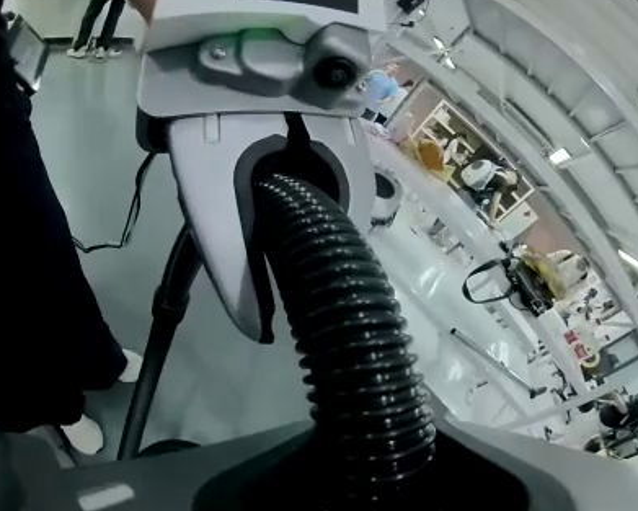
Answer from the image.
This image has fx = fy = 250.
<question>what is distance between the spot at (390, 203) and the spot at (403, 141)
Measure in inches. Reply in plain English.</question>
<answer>Straight-line distance, the spot at (390, 203) to the spot at (403, 141): 15.6 in.</answer>
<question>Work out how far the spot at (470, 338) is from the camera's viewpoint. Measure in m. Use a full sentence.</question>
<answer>From the viewpoint of this photo, the spot at (470, 338) is 1.106 m away.</answer>
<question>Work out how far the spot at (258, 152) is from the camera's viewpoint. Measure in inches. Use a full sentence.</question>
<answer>The spot at (258, 152) sits 4.2 in from the camera.</answer>
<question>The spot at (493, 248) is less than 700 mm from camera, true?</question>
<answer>No.</answer>
